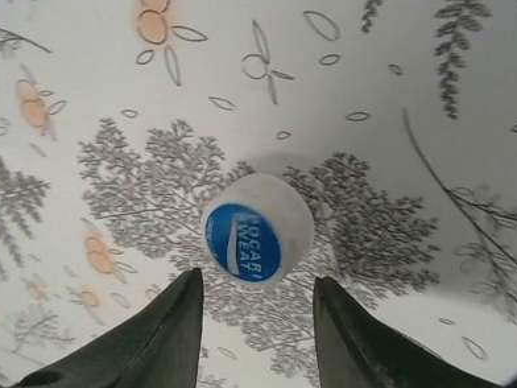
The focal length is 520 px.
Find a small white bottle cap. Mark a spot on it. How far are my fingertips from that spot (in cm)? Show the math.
Where the fingertips would meet: at (257, 285), depth: about 14.9 cm
Small white bottle cap: at (257, 230), depth: about 13.4 cm
Ahead = object depth - fingertip depth = 13.4 - 14.9 = -1.5 cm
Right of the fingertips: about 0.0 cm
Down from the fingertips: about -1.6 cm
Distance = sqrt(ahead^2 + right^2 + down^2) = sqrt((-1.5)^2 + 0.0^2 + (-1.6)^2) = 2.2 cm
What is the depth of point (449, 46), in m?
0.113
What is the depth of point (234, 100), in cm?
14.2
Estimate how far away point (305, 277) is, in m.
0.161
